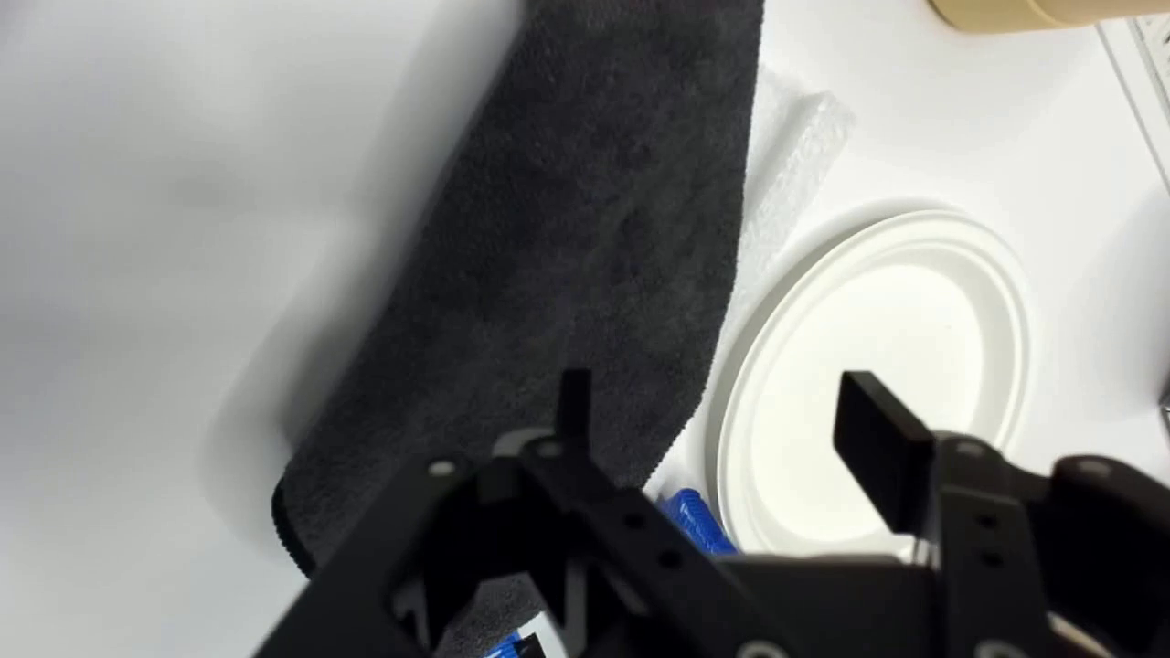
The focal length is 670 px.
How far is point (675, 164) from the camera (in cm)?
26.9
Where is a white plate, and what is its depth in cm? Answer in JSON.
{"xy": [896, 329], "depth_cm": 36.6}
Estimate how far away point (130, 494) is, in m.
0.240
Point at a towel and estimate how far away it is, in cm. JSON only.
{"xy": [603, 229], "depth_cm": 26.3}
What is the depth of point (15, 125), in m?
0.198
